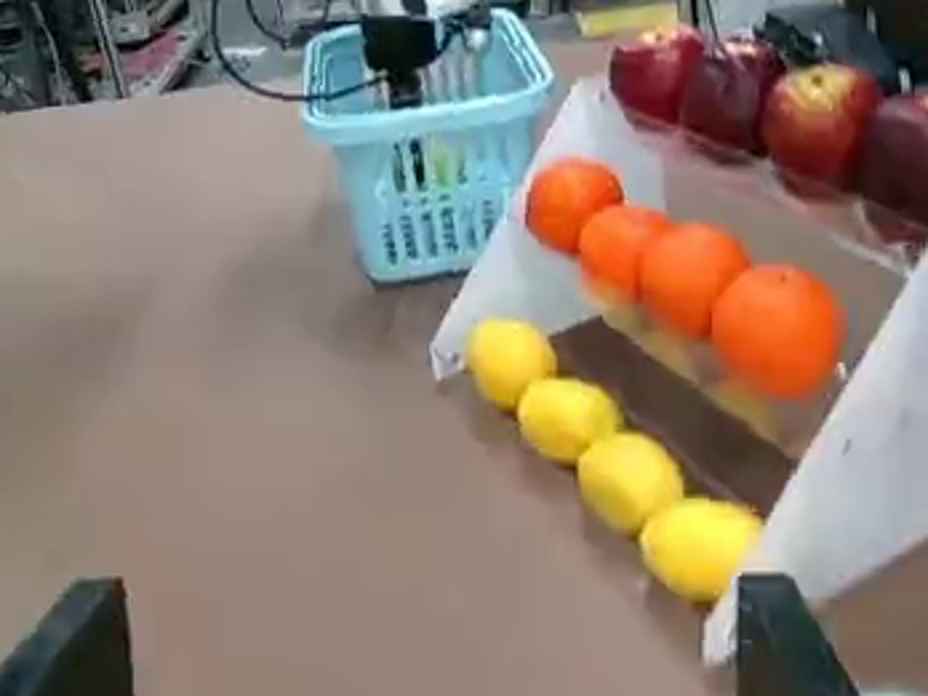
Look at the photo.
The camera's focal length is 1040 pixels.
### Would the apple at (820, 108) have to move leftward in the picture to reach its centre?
Yes.

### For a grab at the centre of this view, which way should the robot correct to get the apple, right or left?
Right.

